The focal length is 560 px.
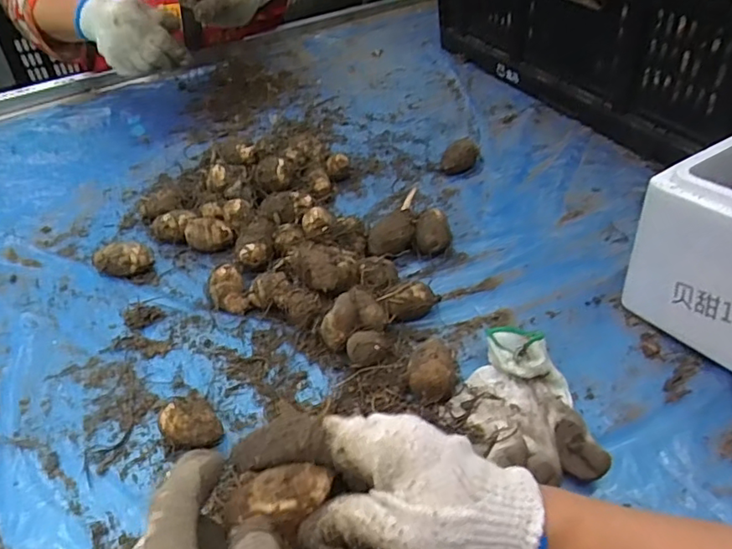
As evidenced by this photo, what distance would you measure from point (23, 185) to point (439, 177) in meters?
0.540

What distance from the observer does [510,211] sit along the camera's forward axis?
67.1cm

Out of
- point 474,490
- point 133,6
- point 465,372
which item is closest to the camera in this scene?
point 474,490

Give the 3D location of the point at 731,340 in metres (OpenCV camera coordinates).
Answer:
(0.297, 0.053, 0.459)

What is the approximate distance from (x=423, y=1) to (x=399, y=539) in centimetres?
114.6

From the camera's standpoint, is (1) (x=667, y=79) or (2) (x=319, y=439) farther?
(1) (x=667, y=79)

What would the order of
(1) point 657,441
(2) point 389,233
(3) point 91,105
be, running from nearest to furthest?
1. (1) point 657,441
2. (2) point 389,233
3. (3) point 91,105

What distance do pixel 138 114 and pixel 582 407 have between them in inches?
29.92

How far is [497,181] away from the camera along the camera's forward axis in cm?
70.8

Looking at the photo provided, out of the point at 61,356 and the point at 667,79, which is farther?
the point at 667,79

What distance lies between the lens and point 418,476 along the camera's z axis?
0.293m

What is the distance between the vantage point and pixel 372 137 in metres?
0.809

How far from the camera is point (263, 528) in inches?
10.54

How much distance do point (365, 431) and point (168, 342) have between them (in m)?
0.289

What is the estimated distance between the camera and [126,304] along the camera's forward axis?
57.0cm

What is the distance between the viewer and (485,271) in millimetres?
590

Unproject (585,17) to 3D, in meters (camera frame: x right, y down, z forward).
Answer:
(0.287, -0.335, 0.737)

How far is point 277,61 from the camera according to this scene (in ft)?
3.264

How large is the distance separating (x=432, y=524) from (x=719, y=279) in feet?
1.029

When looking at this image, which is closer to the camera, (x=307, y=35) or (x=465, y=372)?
(x=465, y=372)

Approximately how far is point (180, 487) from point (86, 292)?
379mm

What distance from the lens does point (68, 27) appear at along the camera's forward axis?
0.831 meters

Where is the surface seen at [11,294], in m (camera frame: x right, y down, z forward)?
(-0.369, 0.020, 0.588)
